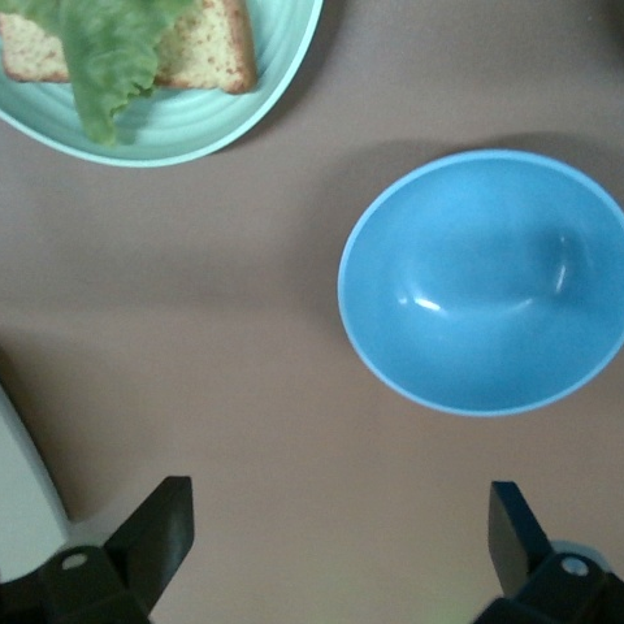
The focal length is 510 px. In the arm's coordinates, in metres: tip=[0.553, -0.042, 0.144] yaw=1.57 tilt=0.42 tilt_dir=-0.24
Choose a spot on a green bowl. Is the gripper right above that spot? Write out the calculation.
Green bowl: at (174, 126)
Going straight down, the gripper lands at: (373, 341)
Error right in the picture ≈ -0.099 m
Error up in the picture ≈ 0.099 m
Picture right, in the arm's axes = (cos(yaw), sin(yaw)) = (cos(1.57), sin(1.57)) = (0.001, 1.000)
Picture up, in the arm's axes = (-sin(yaw), cos(yaw)) = (-1.000, 0.001)
Move = error right × picture right + error up × picture up = -0.099 × (0.001, 1.000) + 0.099 × (-1.000, 0.001) = (-0.099, -0.099) m
Goal = tip + move = (0.553, -0.042) + (-0.099, -0.099) = (0.454, -0.141) m
Distance to move = √((-0.099)² + (-0.099)²) = 0.140 m
Lined up (within 0.02 m)? 0.140 ≥ 0.02, so no
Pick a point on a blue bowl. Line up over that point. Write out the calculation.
Blue bowl: at (492, 276)
Going straight down, the gripper lands at: (373, 341)
Error right in the picture ≈ 0.061 m
Error up in the picture ≈ 0.020 m
Picture right, in the arm's axes = (cos(yaw), sin(yaw)) = (cos(1.57), sin(1.57)) = (0.001, 1.000)
Picture up, in the arm's axes = (-sin(yaw), cos(yaw)) = (-1.000, 0.001)
Move = error right × picture right + error up × picture up = 0.061 × (0.001, 1.000) + 0.020 × (-1.000, 0.001) = (-0.020, 0.061) m
Goal = tip + move = (0.553, -0.042) + (-0.020, 0.061) = (0.533, 0.019) m
Distance to move = √((-0.020)² + 0.061²) = 0.064 m
Lined up already (within 0.02 m)? 0.064 ≥ 0.02, so no
